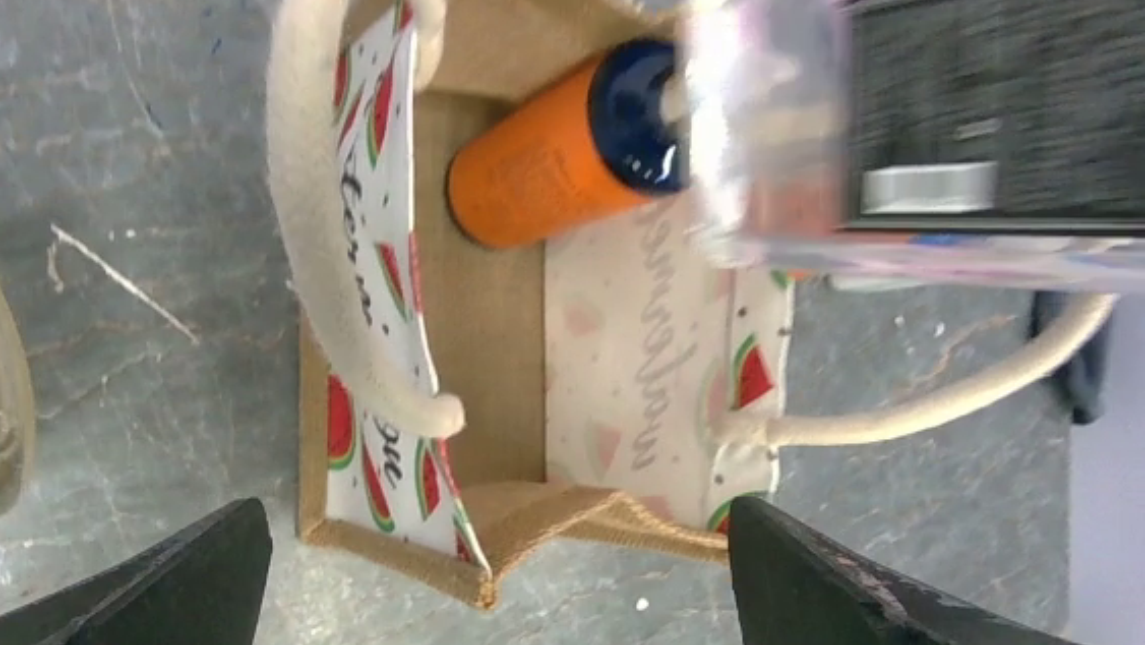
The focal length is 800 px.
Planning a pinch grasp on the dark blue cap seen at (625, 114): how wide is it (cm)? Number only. 2.4
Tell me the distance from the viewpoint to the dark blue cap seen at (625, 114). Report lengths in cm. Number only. 27.1
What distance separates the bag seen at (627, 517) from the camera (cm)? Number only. 25.9
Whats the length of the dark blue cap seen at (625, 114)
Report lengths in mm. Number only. 51
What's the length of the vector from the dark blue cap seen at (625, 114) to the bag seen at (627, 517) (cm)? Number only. 13.7
